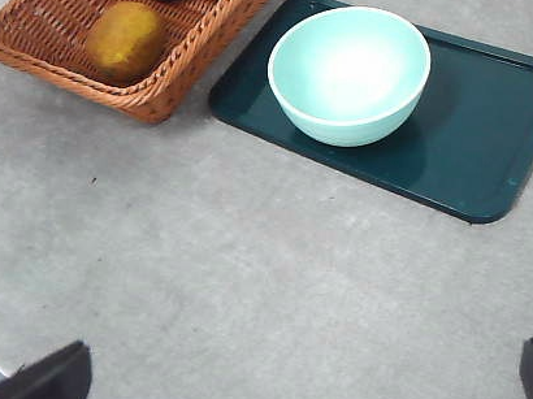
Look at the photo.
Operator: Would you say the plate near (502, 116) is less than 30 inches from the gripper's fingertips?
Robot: yep
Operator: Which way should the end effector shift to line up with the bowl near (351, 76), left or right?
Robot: Pretty sure it's right.
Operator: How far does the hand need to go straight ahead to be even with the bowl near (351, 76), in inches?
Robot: Something like 15.4 inches.
